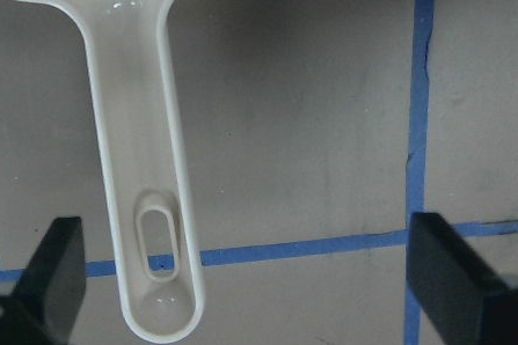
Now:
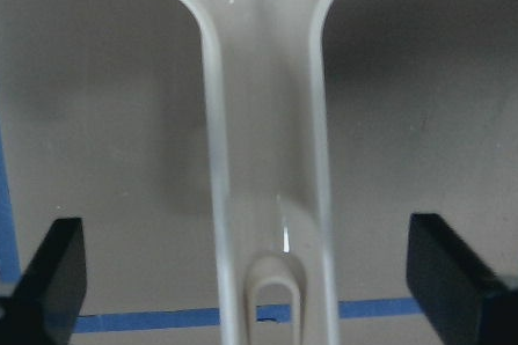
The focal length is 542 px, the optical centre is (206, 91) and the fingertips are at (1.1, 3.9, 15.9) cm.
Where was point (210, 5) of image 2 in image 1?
[88, 16]
